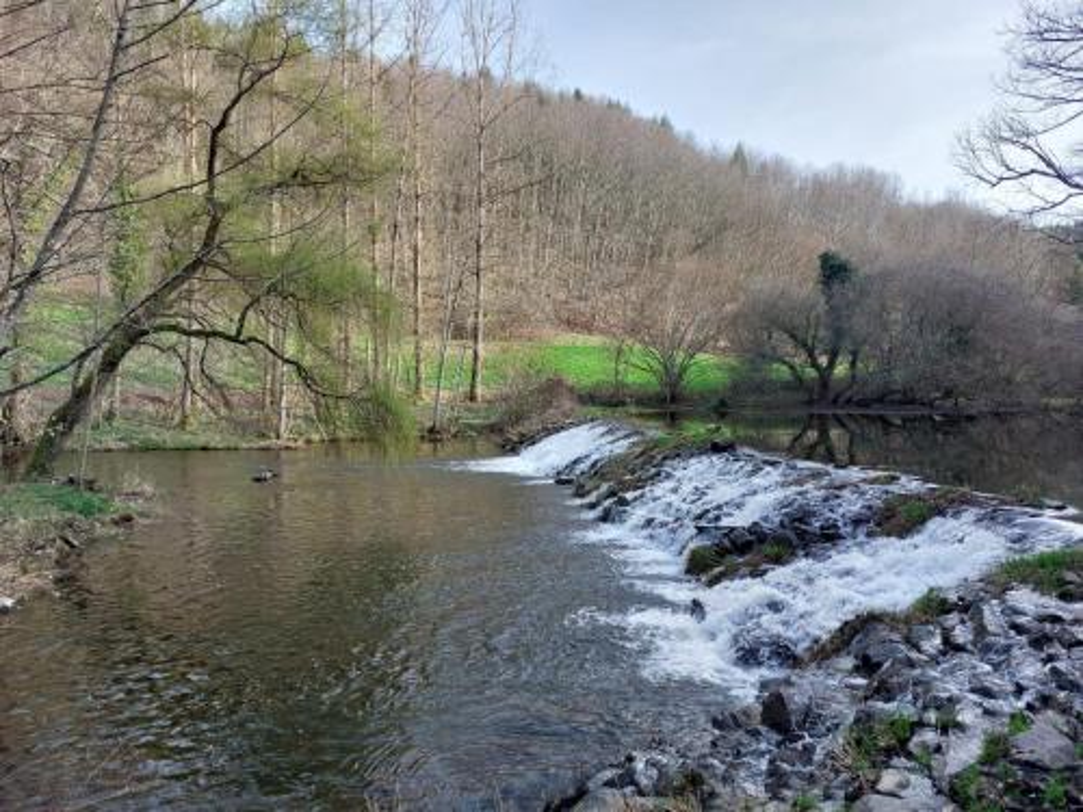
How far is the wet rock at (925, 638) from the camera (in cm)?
722.9
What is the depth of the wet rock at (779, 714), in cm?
643.4
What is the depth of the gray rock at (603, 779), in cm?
577.0
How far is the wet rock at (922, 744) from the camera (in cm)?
526.2
